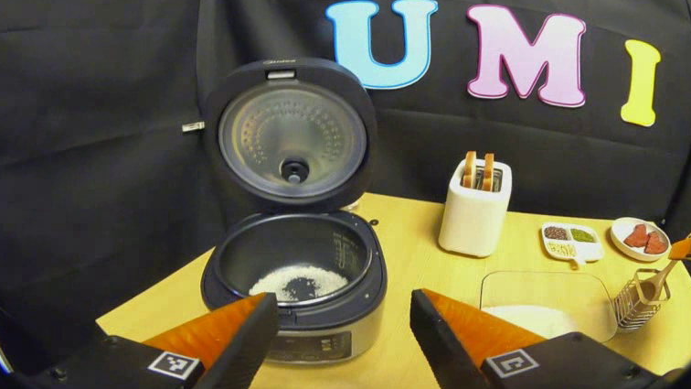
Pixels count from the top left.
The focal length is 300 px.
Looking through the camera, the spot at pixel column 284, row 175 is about 0.43 metres away.
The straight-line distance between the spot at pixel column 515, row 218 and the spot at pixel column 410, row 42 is 0.61 metres.
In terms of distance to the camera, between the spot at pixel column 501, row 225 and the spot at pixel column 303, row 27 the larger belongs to the spot at pixel column 303, row 27.
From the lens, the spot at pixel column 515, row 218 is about 0.69 metres away.
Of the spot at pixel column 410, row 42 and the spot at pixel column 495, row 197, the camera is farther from the spot at pixel column 410, row 42.
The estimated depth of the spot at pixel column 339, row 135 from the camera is 0.39 metres.
